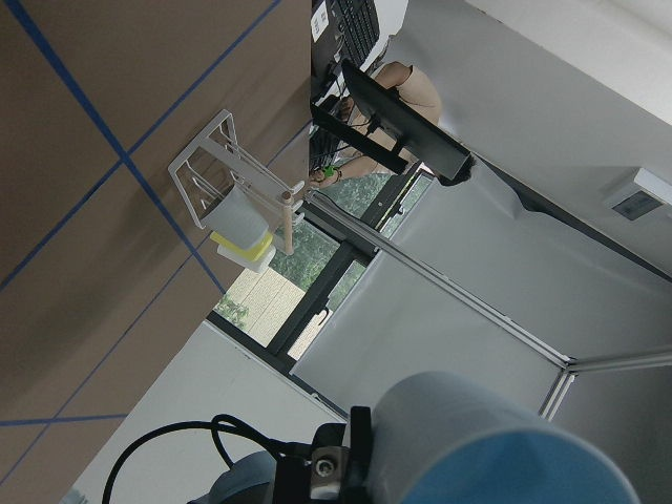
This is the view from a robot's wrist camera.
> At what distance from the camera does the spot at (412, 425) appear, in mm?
176 millimetres
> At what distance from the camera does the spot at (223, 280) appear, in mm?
1271 millimetres
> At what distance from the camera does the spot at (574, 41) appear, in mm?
2099 millimetres
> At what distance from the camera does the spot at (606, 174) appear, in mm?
2482 millimetres
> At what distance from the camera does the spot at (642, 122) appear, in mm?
2101 millimetres
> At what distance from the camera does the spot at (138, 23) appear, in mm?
495 millimetres
